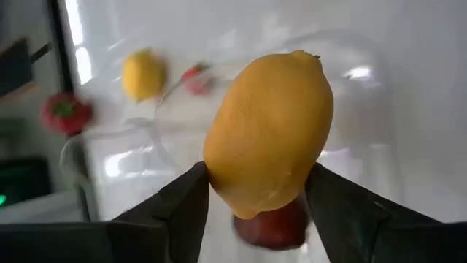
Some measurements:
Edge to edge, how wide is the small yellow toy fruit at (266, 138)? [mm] Approx. 42 mm
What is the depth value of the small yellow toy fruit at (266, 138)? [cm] Approx. 8.1 cm
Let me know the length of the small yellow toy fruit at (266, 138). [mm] Approx. 68 mm
